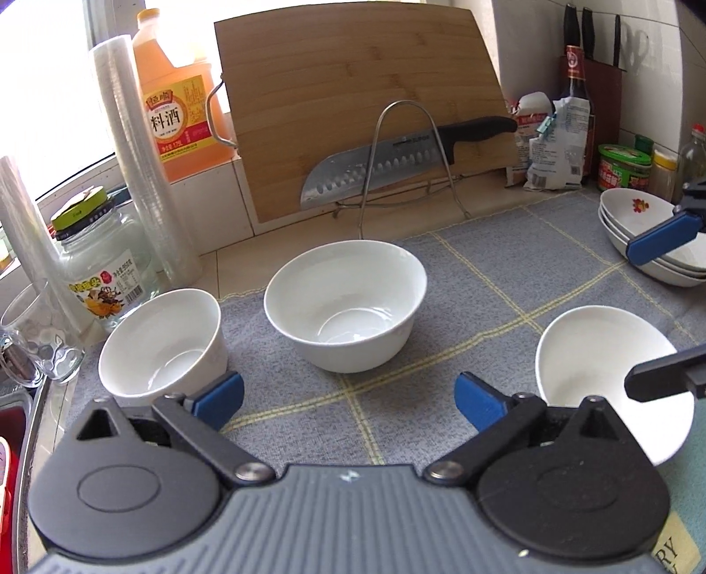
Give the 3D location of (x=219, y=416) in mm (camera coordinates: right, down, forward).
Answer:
(-49, 45, 112)

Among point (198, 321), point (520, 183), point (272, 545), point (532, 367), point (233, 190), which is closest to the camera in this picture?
point (272, 545)

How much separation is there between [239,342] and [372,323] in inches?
4.43

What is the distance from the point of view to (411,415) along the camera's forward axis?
0.651 feet

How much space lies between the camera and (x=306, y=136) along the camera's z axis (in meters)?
0.314

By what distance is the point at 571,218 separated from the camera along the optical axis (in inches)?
14.17

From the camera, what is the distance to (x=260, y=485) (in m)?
0.054

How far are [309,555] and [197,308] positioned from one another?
246mm

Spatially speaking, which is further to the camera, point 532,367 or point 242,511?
point 532,367

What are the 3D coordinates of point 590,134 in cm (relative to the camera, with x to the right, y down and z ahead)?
(39.7, -27.0, 38.6)

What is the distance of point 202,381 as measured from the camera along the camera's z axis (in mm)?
199

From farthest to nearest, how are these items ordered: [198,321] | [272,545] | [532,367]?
[198,321]
[532,367]
[272,545]

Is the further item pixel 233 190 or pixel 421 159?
pixel 233 190

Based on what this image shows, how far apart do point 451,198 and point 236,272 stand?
1.001 feet

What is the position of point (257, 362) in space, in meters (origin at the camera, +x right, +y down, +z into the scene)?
(-0.072, 0.050, 0.245)

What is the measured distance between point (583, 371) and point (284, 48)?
412 mm

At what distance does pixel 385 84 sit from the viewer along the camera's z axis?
0.321 m

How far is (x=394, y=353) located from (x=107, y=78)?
1.222ft

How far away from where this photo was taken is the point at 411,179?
0.354 meters

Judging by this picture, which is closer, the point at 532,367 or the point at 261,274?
the point at 532,367

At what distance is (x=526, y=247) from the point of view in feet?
1.058

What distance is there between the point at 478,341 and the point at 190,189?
0.364 meters

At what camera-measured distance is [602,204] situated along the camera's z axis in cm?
28.5
